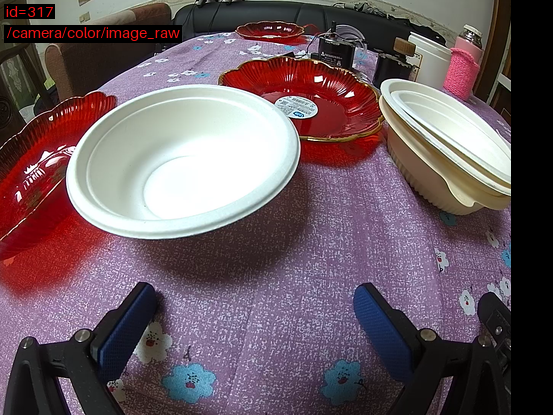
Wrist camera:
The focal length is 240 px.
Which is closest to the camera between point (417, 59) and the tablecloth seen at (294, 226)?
the tablecloth seen at (294, 226)

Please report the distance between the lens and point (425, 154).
11.3 centimeters

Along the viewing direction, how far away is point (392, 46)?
94.2 centimeters

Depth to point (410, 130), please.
11.7 centimeters

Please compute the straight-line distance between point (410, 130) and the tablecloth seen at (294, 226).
9.6 centimeters

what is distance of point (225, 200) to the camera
14.1 centimeters

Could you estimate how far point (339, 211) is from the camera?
14.3 centimeters

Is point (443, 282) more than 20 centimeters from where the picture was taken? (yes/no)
no

